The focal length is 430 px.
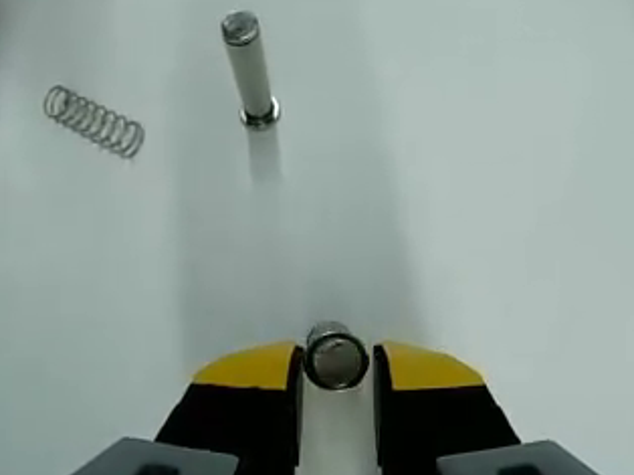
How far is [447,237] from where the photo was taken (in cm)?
16.1

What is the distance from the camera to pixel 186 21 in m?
0.181

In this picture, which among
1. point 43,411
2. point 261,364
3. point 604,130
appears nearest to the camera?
point 261,364

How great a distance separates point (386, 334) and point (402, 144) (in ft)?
0.247

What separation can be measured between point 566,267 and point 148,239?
170mm

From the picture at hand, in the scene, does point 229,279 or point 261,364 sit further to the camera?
point 229,279

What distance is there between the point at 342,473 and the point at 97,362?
10.1 centimetres

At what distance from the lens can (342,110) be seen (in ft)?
0.561

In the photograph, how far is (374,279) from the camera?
0.158 meters

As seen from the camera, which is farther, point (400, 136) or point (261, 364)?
point (400, 136)

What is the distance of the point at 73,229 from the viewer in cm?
16.0

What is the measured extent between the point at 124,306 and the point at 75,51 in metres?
0.130

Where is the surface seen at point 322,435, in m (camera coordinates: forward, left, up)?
(0.146, -0.002, -0.073)

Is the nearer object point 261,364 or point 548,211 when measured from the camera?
point 261,364

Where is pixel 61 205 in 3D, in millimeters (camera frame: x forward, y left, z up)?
(162, 110, 10)

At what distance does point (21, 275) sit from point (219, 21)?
150mm

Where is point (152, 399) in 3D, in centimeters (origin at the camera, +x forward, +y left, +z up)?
(14.7, 6.2, -6.4)

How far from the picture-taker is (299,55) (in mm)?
176

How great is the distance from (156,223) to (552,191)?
0.542ft

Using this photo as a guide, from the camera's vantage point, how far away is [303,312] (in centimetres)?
15.5

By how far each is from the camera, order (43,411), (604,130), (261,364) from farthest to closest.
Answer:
(604,130) → (43,411) → (261,364)

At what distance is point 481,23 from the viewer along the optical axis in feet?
0.596

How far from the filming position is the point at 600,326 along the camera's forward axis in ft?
0.500
